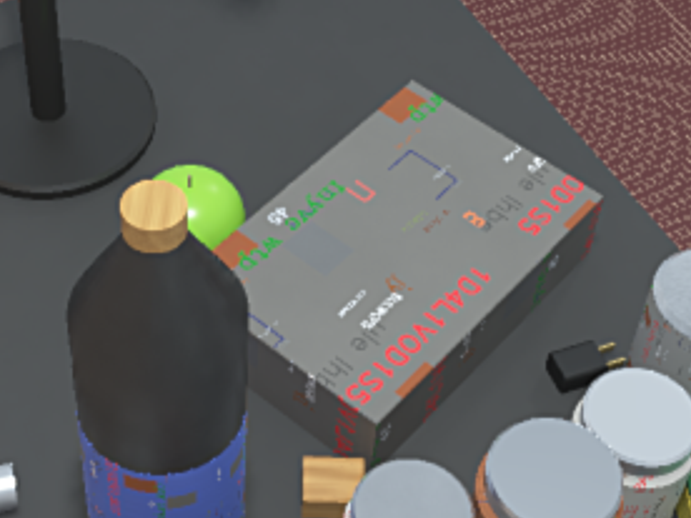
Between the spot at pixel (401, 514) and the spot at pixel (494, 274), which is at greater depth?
Of the spot at pixel (401, 514) and the spot at pixel (494, 274), the camera is farther from the spot at pixel (494, 274).
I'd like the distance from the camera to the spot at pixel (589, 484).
The distance between the camera and the spot at pixel (589, 484) comes out to 0.873 m.
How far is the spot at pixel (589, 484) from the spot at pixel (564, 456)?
The real-world distance between the spot at pixel (589, 484) and the spot at pixel (564, 456) is approximately 0.020 m.
